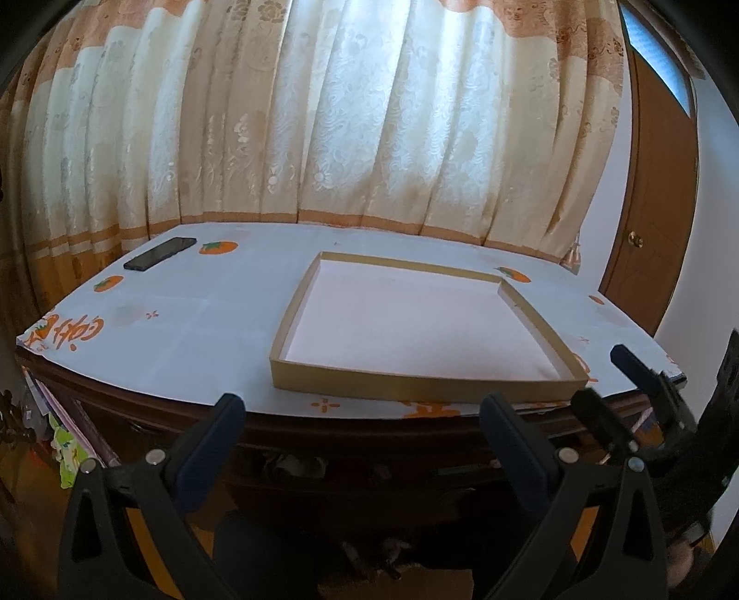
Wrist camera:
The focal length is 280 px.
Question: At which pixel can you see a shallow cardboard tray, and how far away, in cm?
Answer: (416, 386), 20.5 centimeters

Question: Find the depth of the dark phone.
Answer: It's 41.7 centimeters away.

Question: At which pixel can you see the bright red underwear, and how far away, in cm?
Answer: This photo doesn't show any bright red underwear.

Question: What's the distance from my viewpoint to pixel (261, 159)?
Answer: Roughly 56.9 centimeters.

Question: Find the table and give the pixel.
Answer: (194, 333)

